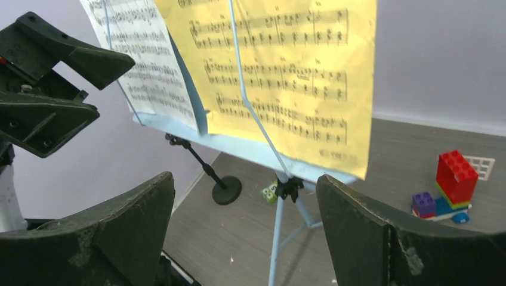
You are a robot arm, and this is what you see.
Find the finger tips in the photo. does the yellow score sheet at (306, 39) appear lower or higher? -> higher
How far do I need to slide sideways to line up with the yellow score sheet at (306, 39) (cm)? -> 4.4 cm to the right
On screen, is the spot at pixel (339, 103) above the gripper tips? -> yes
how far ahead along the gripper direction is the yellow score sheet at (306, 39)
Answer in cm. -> around 9.8 cm
